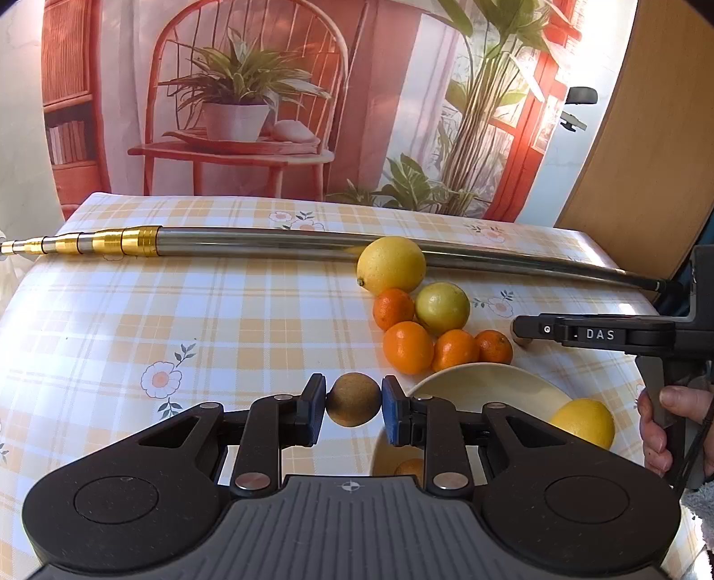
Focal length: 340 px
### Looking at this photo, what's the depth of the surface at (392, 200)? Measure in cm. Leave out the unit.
76.6

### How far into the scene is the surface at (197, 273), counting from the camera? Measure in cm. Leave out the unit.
28.4

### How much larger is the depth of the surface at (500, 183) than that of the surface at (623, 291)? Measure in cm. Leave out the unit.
29.9

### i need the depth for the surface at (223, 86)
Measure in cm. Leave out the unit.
53.5

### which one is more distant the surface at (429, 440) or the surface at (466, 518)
surface at (429, 440)

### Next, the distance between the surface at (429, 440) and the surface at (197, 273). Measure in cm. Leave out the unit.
26.9

